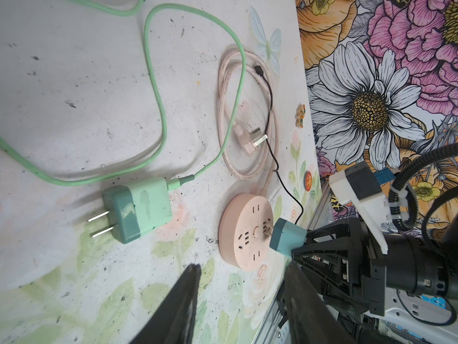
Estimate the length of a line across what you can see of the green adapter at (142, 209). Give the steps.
Actual size ≈ 4.2 cm
Edges: (136, 181), (148, 232)
Size in pixels = sqrt((148 - 136)^2 + (232 - 181)^2) = 52 px
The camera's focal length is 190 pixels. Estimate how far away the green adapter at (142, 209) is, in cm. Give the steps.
Depth = focal length * actual size / size in pixels = 190 * 4.2 / 52 = 15.3 cm
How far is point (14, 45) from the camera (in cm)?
12.2
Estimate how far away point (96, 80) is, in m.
0.15
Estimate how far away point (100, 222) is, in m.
0.16
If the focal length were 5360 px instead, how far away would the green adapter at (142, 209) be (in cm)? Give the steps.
Depth = focal length * actual size / size in pixels = 5360 * 4.2 / 52 = 432.9 cm
